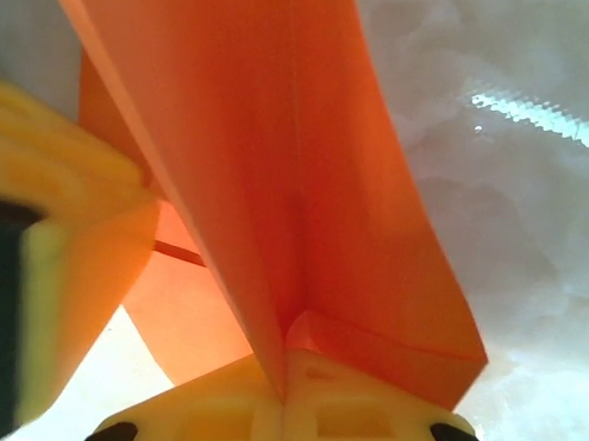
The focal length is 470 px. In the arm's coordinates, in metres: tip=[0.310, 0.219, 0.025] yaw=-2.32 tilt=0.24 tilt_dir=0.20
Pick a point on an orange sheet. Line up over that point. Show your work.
Orange sheet: pixel (213, 14)
Spot straight below the gripper: (300, 325)
Gap right in the image ≈ -0.008 m
Gap up in the image ≈ 0.066 m
Image right, in the arm's axes = (cos(yaw), sin(yaw)) = (cos(-2.32), sin(-2.32)) = (-0.681, -0.732)
Image up, in the arm's axes = (-sin(yaw), cos(yaw)) = (0.732, -0.681)
Move = gap right × image right + gap up × image up = -0.008 × (-0.681, -0.732) + 0.066 × (0.732, -0.681) = (0.054, -0.039) m
New position = tip + move = (0.310, 0.219) + (0.054, -0.039) = (0.364, 0.180) m
Length of the move = √(0.054² + (-0.039)²) = 0.067 m
Lined up to begin with (within 0.02 m)? 0.067 ≥ 0.02, so no
